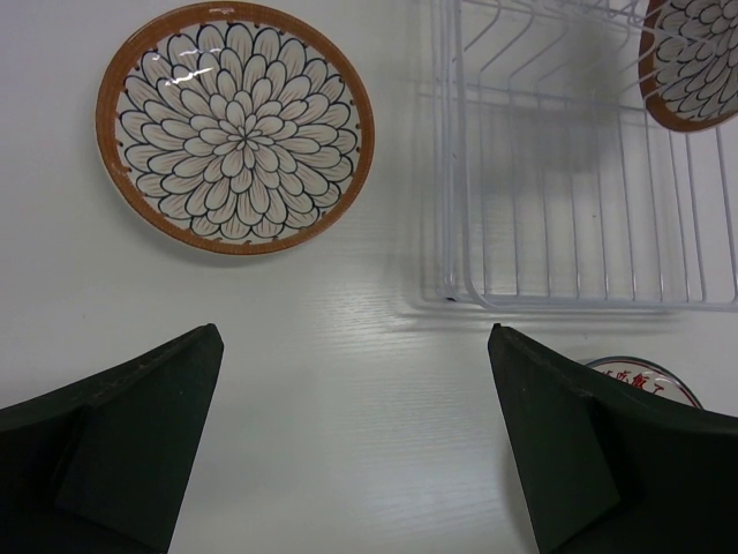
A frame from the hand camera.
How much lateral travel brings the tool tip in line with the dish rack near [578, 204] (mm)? Right by 207 mm
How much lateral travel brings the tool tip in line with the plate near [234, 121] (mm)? Left by 103 mm
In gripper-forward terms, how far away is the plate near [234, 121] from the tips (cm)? 24.8 cm
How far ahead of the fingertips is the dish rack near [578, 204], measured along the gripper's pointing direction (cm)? 25.1 cm
